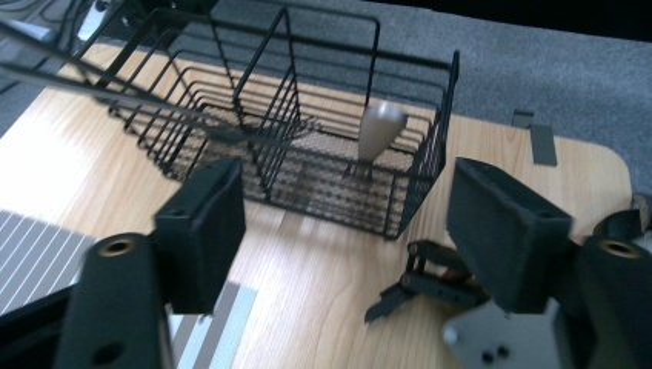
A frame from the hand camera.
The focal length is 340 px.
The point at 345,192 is 0.0 centimeters above the table.
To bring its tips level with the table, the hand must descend 17.1 centimeters.
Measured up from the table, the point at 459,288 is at 5.8 centimeters.
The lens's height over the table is 27.3 centimeters.
